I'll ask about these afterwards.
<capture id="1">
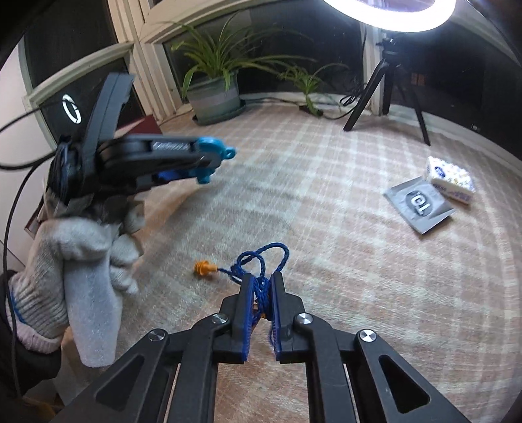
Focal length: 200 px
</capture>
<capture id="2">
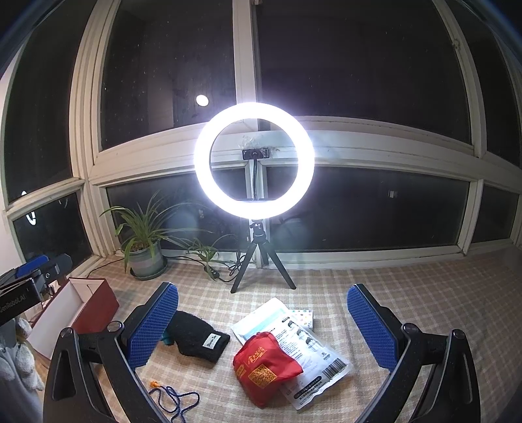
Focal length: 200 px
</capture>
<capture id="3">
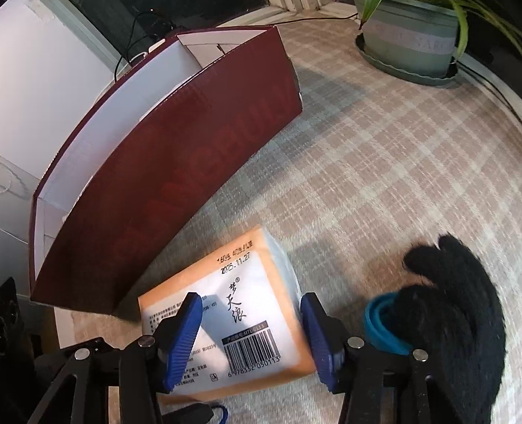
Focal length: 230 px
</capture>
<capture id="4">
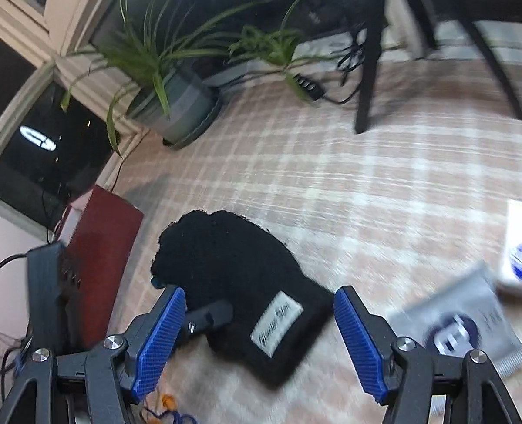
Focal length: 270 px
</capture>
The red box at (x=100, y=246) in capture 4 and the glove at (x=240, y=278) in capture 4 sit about 10.8 inches from each other.
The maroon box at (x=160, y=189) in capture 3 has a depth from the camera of 6.4 inches.
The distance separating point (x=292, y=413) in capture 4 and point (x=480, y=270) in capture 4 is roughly 6.3 inches.
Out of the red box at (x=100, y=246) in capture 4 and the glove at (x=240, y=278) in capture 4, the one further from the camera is the red box.
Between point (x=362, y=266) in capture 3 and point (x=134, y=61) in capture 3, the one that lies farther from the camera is point (x=134, y=61) in capture 3.
